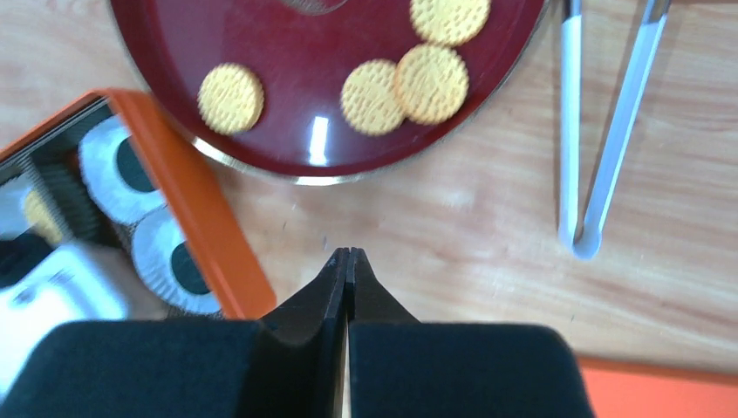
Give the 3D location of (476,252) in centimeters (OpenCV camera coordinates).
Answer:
(7.8, 3.2, 27.4)

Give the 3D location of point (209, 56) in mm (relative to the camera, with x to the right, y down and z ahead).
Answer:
(-121, -116, 281)

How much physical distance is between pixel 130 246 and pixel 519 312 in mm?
318

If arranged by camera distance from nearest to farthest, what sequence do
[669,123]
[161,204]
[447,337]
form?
[447,337]
[669,123]
[161,204]

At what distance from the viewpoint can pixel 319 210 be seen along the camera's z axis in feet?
0.95

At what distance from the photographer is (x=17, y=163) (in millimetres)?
278

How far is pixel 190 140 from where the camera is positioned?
0.27 meters

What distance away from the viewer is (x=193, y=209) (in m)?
0.26

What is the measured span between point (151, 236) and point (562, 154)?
317mm

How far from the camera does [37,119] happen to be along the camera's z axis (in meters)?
0.32

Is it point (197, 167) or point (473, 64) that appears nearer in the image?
point (473, 64)

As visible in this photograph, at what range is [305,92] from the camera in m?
0.27

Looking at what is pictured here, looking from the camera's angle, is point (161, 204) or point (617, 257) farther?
point (161, 204)

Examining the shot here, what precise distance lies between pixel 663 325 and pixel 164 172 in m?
0.36

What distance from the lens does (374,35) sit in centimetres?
25.7

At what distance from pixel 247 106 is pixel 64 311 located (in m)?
0.18

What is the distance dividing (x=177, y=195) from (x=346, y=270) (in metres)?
0.19

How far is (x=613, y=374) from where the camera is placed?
26.7 centimetres

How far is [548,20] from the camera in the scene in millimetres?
237

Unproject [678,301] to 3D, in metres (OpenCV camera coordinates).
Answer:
(0.210, 0.063, 0.255)

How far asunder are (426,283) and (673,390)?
186 millimetres

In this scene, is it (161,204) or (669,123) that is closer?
(669,123)

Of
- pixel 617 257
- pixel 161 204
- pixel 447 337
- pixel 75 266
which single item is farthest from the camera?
pixel 161 204
